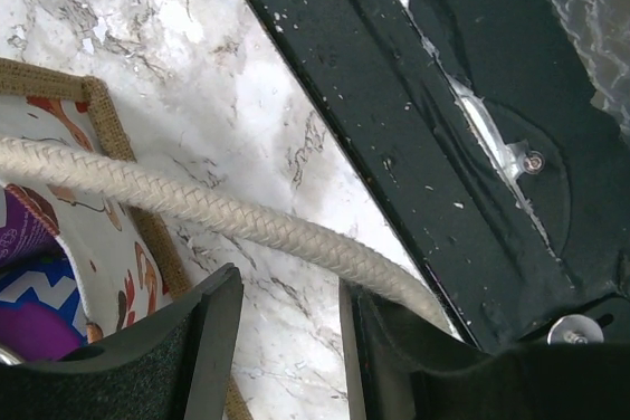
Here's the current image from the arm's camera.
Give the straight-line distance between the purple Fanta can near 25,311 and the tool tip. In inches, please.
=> 3.5 inches
